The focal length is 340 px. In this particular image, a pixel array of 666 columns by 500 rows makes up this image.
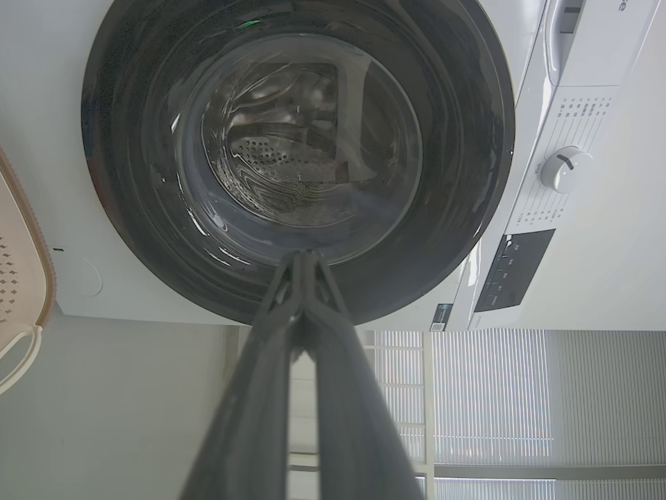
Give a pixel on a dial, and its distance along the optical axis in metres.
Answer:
[565,169], 0.444 metres

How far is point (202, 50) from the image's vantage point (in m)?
0.35

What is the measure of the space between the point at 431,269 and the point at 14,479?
779 millimetres

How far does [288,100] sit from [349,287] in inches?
10.78

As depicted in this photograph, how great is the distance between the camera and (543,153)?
0.44m

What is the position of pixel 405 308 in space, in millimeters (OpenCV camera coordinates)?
(119, 98, 582)

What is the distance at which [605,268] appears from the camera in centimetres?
59.3

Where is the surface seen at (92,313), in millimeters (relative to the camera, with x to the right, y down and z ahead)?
(-452, 120, 602)

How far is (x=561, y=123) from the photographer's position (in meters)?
0.42

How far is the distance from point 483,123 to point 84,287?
66.2 cm

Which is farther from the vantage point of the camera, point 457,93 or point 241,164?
point 241,164

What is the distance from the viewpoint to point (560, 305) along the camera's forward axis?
0.64m

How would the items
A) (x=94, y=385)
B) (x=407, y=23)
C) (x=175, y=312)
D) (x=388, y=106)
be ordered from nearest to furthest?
(x=407, y=23) < (x=388, y=106) < (x=175, y=312) < (x=94, y=385)

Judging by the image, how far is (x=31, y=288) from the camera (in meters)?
0.42

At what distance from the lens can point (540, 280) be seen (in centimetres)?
59.0

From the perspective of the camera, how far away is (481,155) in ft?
1.29

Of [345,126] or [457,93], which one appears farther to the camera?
[345,126]

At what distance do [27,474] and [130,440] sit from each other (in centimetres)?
35.6
